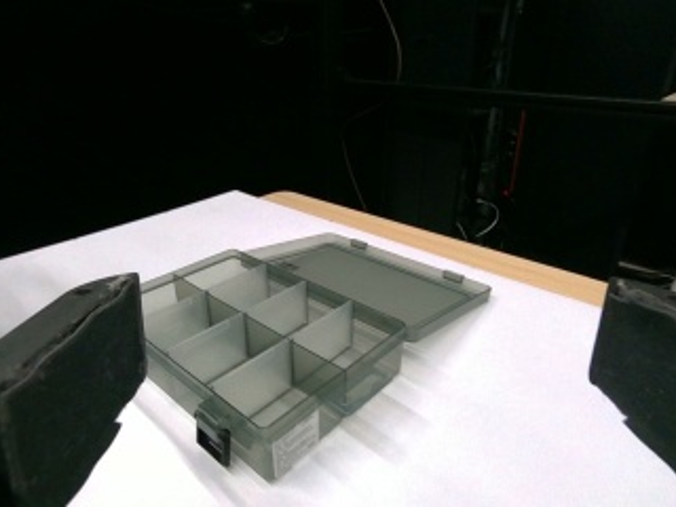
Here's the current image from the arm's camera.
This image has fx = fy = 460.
What's the camera depth reading for the point at (x=330, y=326)?
~12.8 inches
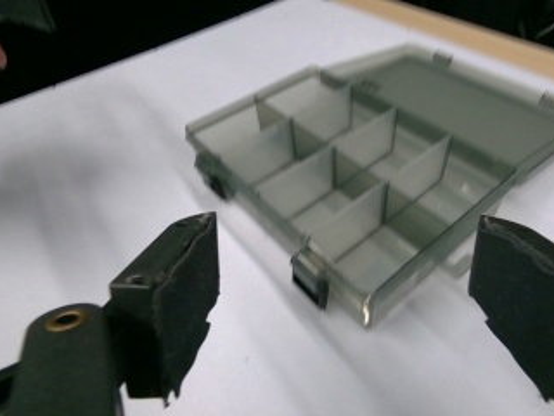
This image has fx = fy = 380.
What's the camera depth reading for the point at (x=90, y=238)?
~11.2 inches
